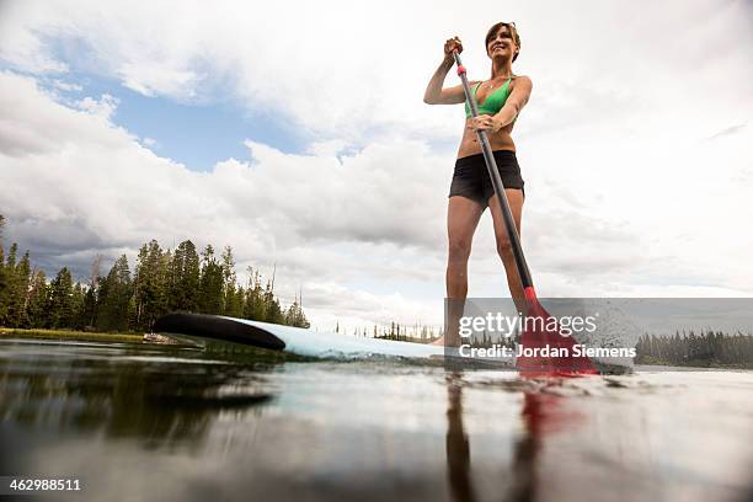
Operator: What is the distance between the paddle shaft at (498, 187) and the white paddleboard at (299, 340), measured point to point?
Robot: 138 centimeters
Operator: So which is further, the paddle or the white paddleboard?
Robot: the paddle
